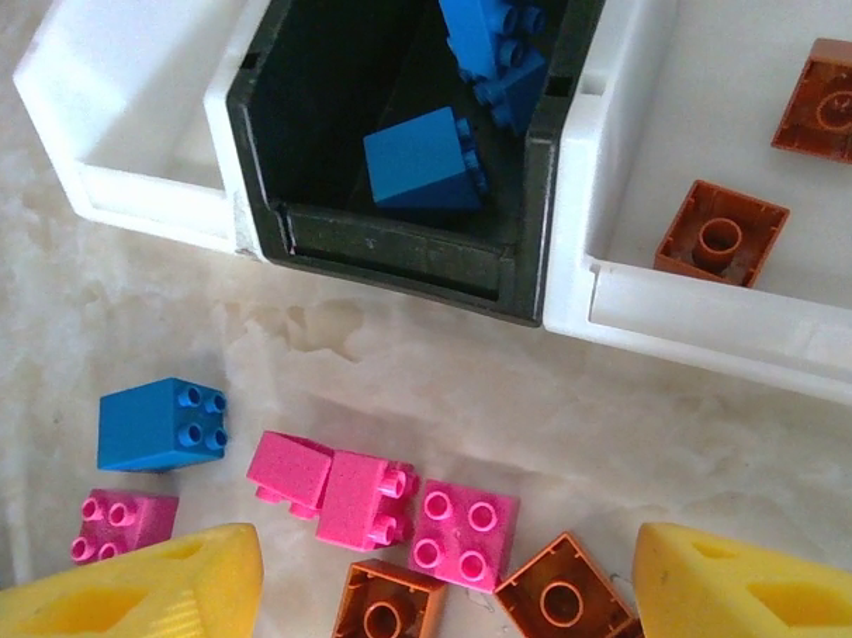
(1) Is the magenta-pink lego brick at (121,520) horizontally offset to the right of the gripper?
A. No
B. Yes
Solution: A. No
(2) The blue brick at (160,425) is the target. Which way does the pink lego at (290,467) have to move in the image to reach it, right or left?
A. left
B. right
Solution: A. left
